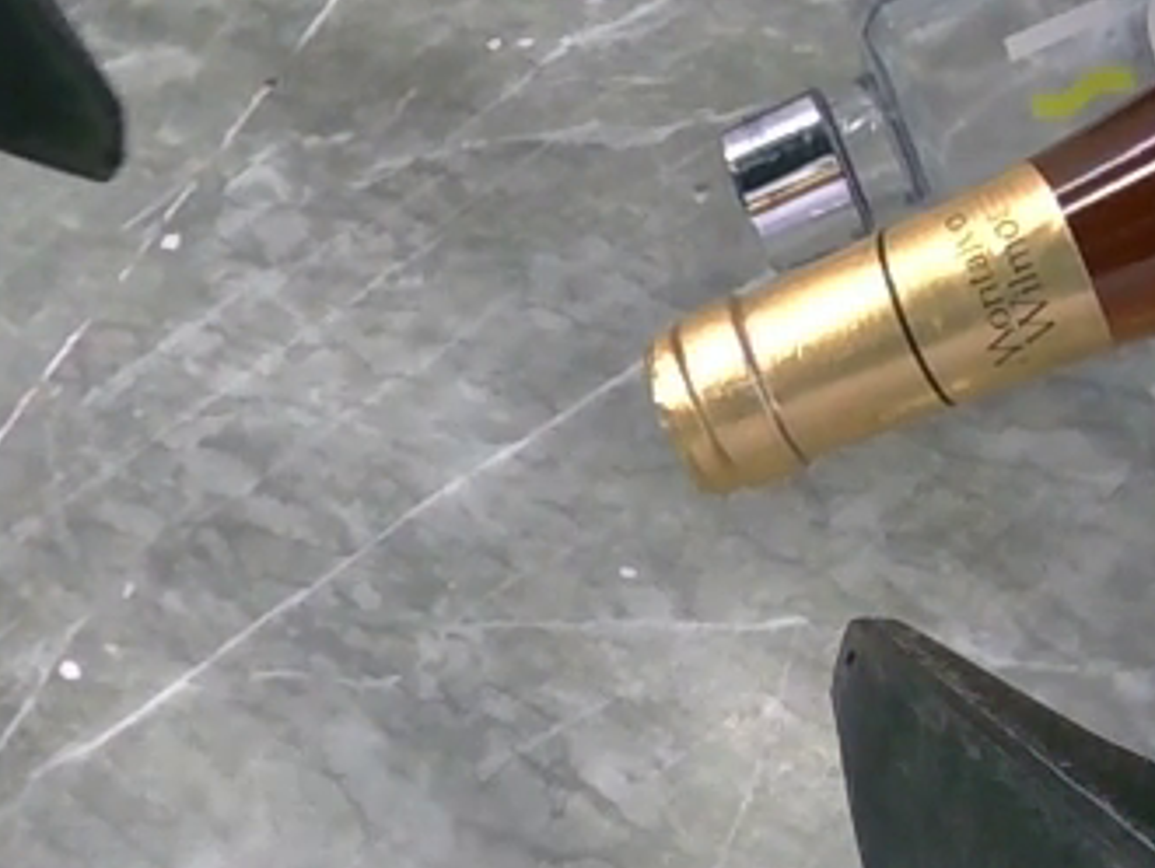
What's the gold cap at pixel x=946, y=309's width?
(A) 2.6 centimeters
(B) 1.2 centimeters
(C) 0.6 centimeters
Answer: A
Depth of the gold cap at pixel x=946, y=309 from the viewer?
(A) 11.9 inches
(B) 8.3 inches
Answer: B
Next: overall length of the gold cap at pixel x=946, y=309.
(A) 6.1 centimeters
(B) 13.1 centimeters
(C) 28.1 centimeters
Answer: A
